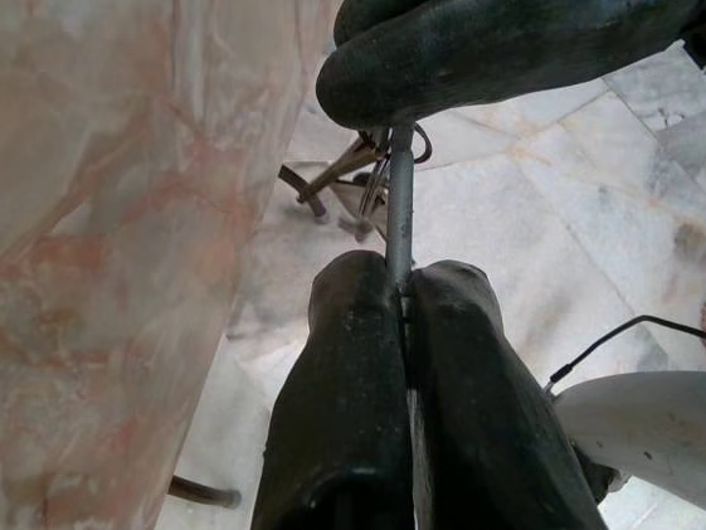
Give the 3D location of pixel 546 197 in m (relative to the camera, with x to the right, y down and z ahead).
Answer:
(0.367, -0.129, 0.957)

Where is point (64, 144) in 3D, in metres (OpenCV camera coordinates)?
(-0.134, -0.056, 0.234)

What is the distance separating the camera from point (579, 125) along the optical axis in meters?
1.02

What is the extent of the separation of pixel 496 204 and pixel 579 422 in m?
0.58

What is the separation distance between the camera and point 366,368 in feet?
0.21

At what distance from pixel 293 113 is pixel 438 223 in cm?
36.9

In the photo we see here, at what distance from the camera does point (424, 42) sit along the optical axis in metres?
0.08

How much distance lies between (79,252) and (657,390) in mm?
383

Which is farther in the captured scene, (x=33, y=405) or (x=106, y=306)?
(x=106, y=306)

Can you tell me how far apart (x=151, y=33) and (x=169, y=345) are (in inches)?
9.83

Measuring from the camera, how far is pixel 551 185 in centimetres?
96.7

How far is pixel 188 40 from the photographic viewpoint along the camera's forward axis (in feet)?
1.07

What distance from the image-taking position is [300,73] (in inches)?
25.01

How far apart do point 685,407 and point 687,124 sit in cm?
96.5

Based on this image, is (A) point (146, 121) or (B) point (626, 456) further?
(B) point (626, 456)

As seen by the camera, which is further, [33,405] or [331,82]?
[33,405]

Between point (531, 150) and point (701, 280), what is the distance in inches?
15.65

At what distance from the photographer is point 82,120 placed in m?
0.24

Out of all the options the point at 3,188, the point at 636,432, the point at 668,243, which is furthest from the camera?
the point at 668,243

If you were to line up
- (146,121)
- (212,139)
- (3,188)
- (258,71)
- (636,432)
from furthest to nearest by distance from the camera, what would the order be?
1. (258,71)
2. (212,139)
3. (636,432)
4. (146,121)
5. (3,188)

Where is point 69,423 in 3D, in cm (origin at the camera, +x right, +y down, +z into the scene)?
(-16.8, 9.4, 30.2)

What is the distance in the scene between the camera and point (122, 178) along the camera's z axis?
0.29m

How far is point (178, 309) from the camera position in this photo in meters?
0.43
